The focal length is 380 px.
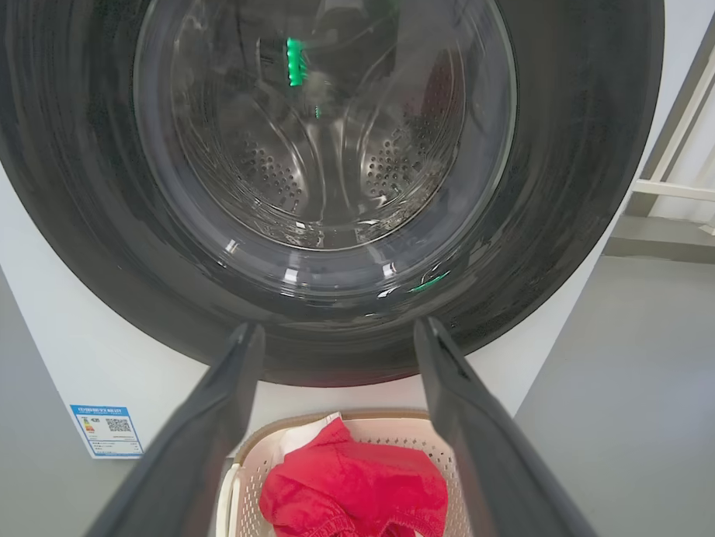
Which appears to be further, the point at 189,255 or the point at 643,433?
the point at 643,433

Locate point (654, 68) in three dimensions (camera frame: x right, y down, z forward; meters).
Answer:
(0.203, -0.136, 0.251)

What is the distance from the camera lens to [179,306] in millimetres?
327

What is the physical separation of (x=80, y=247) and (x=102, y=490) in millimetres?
369

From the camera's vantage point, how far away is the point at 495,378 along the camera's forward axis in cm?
47.6

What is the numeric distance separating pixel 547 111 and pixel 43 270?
1.432ft

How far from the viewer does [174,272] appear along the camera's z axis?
31.9 centimetres

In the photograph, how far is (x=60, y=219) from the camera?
273 mm

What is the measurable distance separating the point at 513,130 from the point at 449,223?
9.4 cm

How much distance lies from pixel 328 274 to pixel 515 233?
17.2 centimetres

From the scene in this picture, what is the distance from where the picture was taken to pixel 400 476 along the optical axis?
15.17 inches

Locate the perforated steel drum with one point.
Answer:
(321, 172)

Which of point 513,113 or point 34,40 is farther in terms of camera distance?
point 513,113

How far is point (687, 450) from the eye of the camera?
62.4cm

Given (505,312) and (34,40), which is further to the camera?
(505,312)

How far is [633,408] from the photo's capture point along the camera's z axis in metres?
0.69

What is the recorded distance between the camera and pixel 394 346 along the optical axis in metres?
0.37

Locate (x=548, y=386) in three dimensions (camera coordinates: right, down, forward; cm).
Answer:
(35.8, 22.2, 71.7)
